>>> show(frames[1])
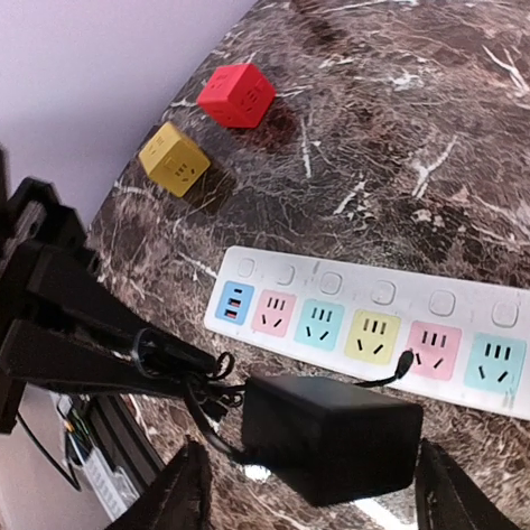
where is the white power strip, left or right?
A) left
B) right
B
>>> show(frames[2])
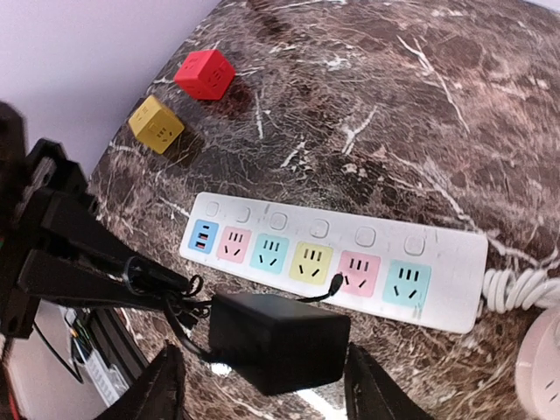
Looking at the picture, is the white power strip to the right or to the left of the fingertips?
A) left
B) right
B
